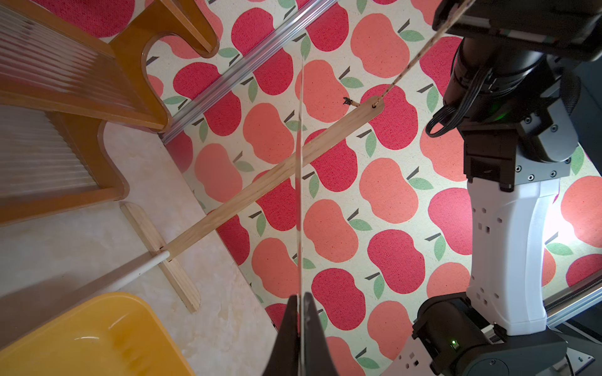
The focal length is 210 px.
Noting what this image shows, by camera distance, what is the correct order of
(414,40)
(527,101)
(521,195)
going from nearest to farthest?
1. (527,101)
2. (521,195)
3. (414,40)

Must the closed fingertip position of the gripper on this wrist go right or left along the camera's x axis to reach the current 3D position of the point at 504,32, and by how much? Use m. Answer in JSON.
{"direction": "right", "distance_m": 0.145}

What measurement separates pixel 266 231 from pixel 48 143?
1.582 ft

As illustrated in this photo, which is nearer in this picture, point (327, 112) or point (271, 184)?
point (271, 184)

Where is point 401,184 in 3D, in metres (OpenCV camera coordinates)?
(0.302, 0.000, 0.608)

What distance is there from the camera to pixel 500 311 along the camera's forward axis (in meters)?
0.244

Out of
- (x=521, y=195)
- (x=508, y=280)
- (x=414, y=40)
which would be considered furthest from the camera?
(x=414, y=40)

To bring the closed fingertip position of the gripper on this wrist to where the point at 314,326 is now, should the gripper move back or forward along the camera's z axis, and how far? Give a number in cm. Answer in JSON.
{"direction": "back", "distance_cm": 2.2}

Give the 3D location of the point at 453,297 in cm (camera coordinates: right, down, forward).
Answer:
(23.1, 15.6, 31.0)

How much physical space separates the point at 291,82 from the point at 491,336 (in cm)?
66.1

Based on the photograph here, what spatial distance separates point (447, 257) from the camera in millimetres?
598

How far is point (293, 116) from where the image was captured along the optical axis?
2.116 feet

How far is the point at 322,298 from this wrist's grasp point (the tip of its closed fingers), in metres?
0.615

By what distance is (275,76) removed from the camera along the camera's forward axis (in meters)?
0.650

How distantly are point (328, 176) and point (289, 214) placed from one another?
0.160 meters

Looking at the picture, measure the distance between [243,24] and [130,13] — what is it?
0.253 m

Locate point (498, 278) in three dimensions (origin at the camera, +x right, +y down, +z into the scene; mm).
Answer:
(230, 101, 240)

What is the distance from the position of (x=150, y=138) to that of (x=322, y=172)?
486mm

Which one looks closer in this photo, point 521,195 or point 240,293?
point 521,195

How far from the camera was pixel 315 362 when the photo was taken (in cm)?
6.0

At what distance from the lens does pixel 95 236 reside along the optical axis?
315 mm

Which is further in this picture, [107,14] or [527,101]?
[107,14]

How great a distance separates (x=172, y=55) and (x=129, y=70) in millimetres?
196

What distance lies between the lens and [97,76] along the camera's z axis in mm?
278

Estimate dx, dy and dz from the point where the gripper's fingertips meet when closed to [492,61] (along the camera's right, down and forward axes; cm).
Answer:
(15.8, -14.3, 7.5)

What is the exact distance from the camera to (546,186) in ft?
0.672

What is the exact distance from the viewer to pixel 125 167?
440 millimetres
